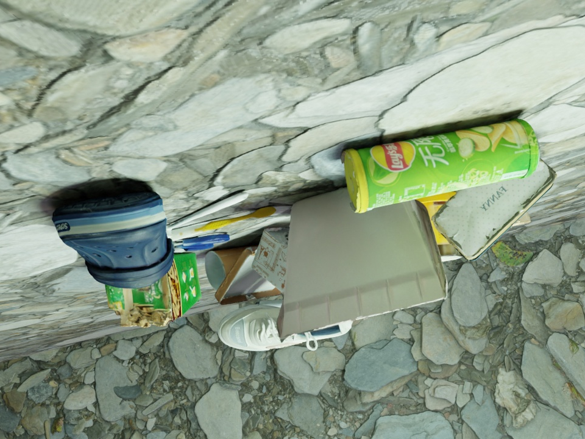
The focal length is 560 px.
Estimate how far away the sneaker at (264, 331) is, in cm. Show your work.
Opposite edges: (219, 326), (351, 325)
Real span across the view ≈ 23.3 cm
Span in the image = sqrt((351 - 219)^2 + (326 - 325)^2) = 132 px
Distance = focal length * real span / span in the image = 560 * 23.3 / 132 = 98.8 cm
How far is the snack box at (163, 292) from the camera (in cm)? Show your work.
Opposite edges: (108, 307), (197, 266)
Real span across the view ≈ 15.4 cm
Span in the image = sqrt((197 - 108)^2 + (307 - 266)^2) = 98 px
Distance = focal length * real span / span in the image = 560 * 15.4 / 98 = 88.0 cm
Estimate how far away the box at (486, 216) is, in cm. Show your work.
Opposite edges: (450, 243), (540, 161)
Real span across the view ≈ 17.0 cm
Span in the image = sqrt((540 - 450)^2 + (243 - 161)^2) = 122 px
Distance = focal length * real span / span in the image = 560 * 17.0 / 122 = 78.0 cm
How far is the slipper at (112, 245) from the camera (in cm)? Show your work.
Opposite edges: (61, 239), (171, 239)
Real span across the view ≈ 12.2 cm
Span in the image = 171 - 61 = 110 px
Distance = focal length * real span / span in the image = 560 * 12.2 / 110 = 62.1 cm
